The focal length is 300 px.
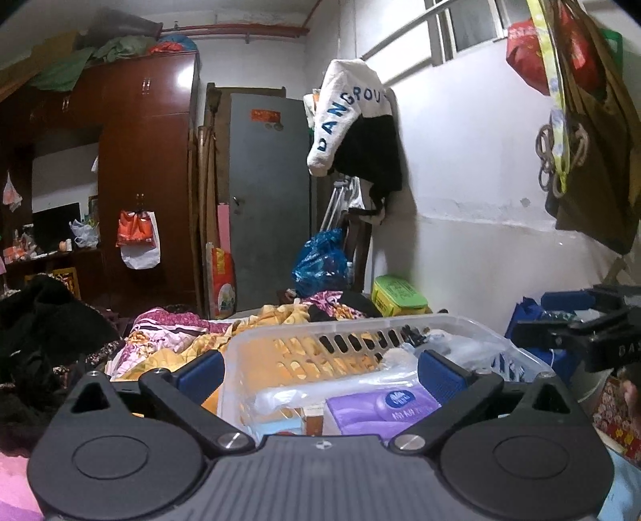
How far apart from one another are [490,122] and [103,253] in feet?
8.346

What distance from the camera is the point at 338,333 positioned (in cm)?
32.0

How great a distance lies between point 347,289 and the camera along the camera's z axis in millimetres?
1645

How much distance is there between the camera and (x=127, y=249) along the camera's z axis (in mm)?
1900

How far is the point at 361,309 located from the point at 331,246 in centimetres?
61.5

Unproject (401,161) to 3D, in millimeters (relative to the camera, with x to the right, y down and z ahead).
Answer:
(387, -591, 1306)

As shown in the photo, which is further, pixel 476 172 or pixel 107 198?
pixel 107 198

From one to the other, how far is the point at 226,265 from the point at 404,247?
1598 millimetres

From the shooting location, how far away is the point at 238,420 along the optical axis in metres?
0.171

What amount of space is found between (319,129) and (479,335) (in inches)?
43.03

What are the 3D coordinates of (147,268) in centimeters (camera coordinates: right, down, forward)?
(-129.5, -12.8, 196.9)

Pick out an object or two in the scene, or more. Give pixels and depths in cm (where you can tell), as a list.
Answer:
- translucent slotted plastic basket (345, 329): 32.1 cm
- purple tissue pack (385, 409): 20.1 cm
- clear plastic bag (449, 349)

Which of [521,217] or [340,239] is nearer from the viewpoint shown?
[521,217]

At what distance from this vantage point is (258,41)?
7.318ft

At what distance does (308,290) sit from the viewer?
154.5 centimetres

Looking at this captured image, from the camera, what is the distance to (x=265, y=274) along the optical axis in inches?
105.27

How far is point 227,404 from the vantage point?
0.592 feet

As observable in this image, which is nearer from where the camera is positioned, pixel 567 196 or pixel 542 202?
pixel 567 196
